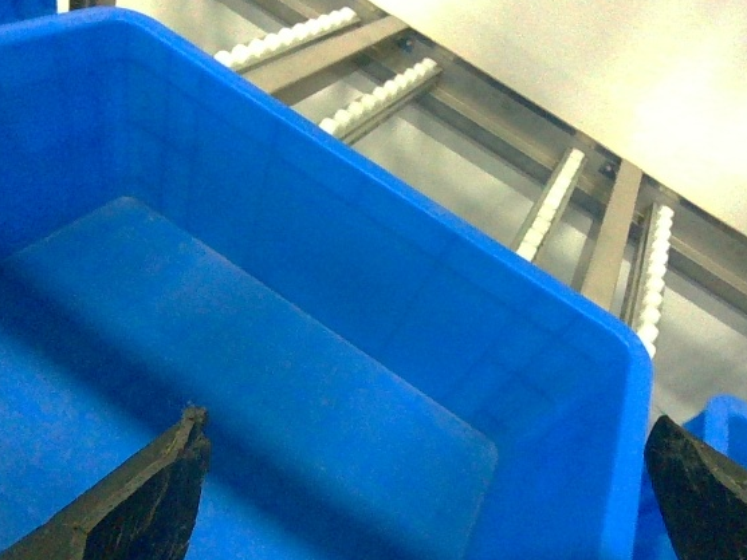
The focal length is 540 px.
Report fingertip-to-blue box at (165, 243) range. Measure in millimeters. Approx. 405 mm.
